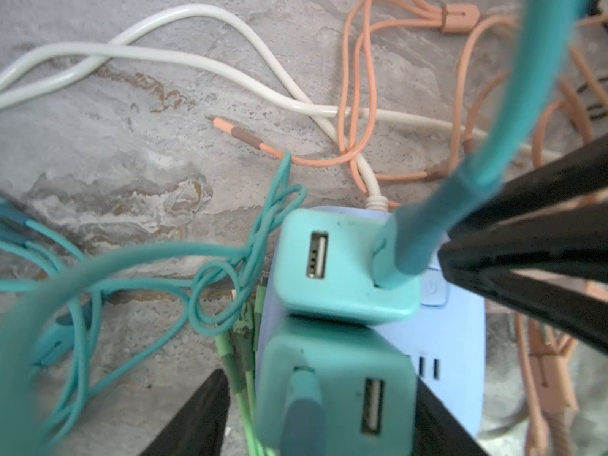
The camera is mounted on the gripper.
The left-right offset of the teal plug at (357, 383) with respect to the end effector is 1.2 centimeters to the right.
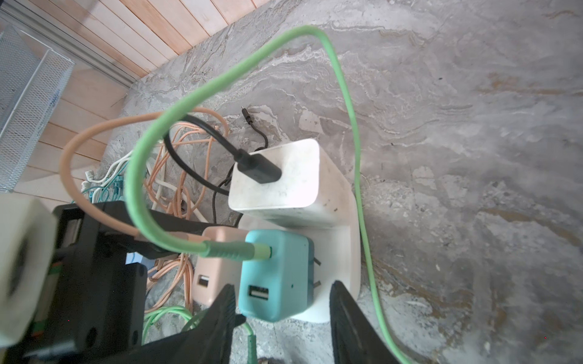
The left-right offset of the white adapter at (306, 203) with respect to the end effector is 1.4 centimeters to the right.
